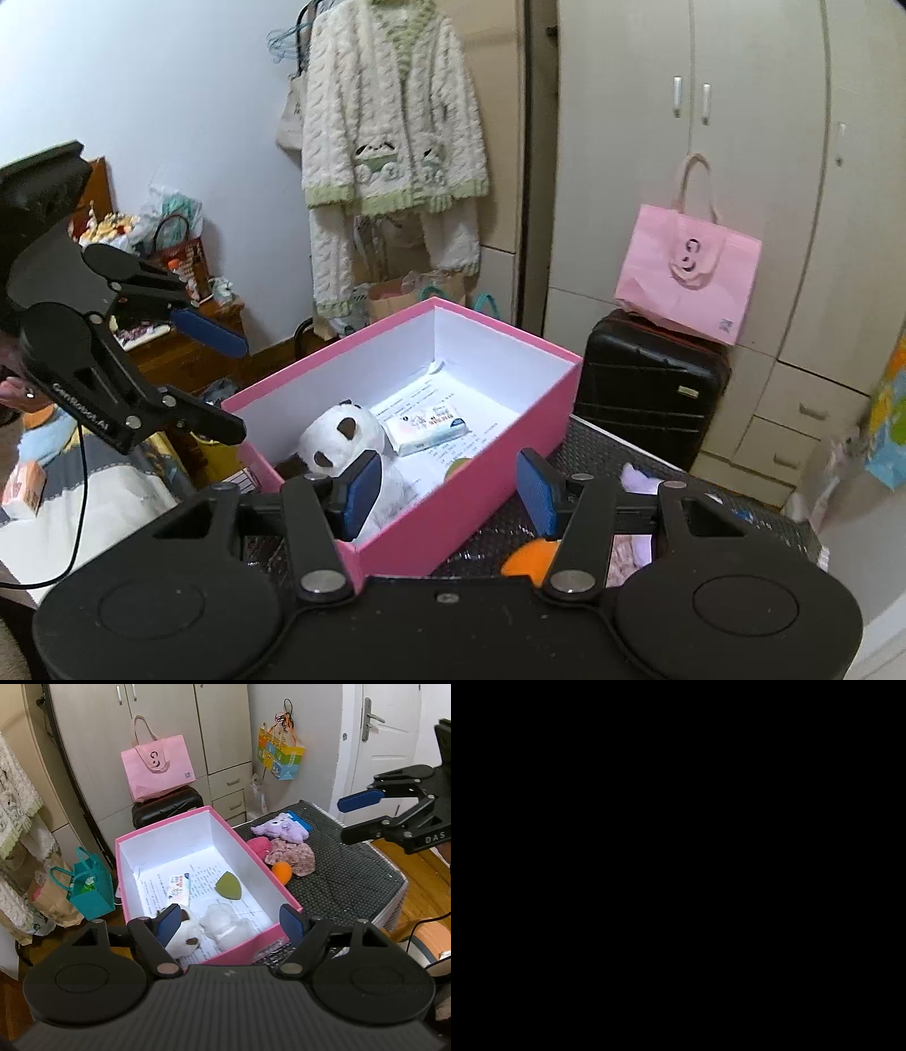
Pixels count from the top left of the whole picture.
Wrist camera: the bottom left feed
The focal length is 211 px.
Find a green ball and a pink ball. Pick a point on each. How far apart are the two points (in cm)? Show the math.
Green ball: pixel (229, 886), depth ≈ 38.5 cm
Pink ball: pixel (260, 846), depth ≈ 42.9 cm
Offset across the image ≈ 10.0 cm
Depth offset = 42.9 - 38.5 = 4.4 cm
Straight-line distance = √(offset across the image² + depth offset²) = √(10.0² + 4.4²) = 10.9 cm
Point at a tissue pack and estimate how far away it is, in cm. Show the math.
Location: (179, 887)
Edges: (167, 890), (190, 890)
Apparent size = 190 - 167 = 23 px
Actual size ≈ 4.2 cm
Distance = focal length × actual size / apparent size = 211 × 4.2 / 23 = 38.5 cm
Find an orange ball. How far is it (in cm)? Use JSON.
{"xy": [282, 872], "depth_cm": 38.6}
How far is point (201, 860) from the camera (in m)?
0.46
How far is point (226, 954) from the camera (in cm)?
21.1
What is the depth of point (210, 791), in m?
1.27
